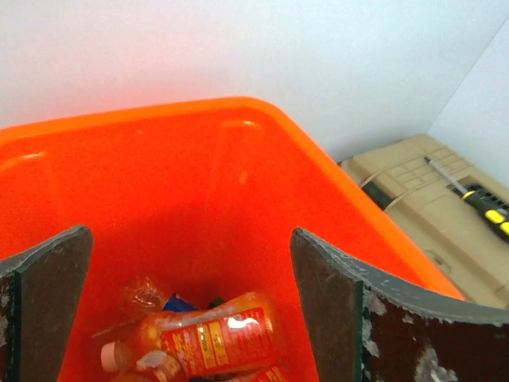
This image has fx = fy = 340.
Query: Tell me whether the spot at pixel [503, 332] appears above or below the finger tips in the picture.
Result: below
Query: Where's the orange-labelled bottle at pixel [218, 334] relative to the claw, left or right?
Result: right
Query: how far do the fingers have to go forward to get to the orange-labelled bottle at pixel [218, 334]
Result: 0.022m
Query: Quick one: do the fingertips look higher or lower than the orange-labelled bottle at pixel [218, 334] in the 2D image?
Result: higher
